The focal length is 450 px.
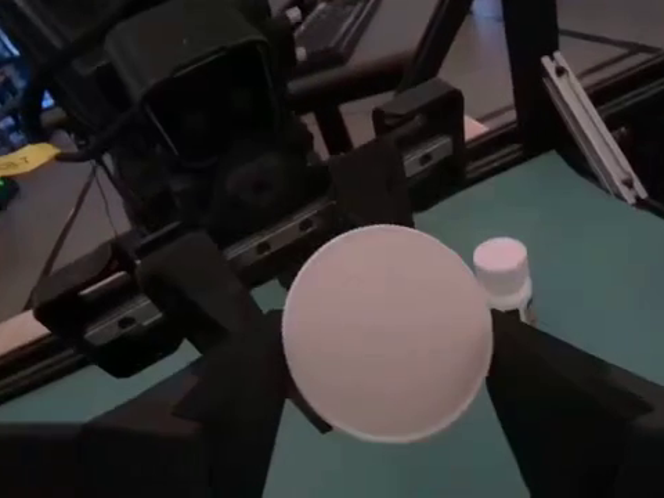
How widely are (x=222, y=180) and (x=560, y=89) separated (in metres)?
0.35

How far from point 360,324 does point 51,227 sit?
379.5cm

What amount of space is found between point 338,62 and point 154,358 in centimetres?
65.2

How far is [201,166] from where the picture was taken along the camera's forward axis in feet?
0.56

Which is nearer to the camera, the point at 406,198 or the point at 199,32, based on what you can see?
the point at 199,32

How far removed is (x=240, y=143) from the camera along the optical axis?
174 mm

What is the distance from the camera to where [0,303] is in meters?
2.62

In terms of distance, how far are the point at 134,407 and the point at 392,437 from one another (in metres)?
0.05

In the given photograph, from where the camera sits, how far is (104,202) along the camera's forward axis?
3279 millimetres

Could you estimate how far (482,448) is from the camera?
0.26 m

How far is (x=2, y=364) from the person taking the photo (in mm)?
487

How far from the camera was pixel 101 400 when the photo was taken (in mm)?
404

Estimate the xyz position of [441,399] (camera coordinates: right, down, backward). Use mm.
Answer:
(22, 30, -90)

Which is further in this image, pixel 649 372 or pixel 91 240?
pixel 91 240

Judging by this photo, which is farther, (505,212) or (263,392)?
(505,212)

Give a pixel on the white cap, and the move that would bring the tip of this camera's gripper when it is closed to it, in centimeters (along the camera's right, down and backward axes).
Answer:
(386,332), offset (-0.2, -0.3, 1.6)

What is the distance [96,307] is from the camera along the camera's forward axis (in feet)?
0.56

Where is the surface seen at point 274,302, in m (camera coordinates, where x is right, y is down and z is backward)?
(-0.053, 0.050, -0.420)
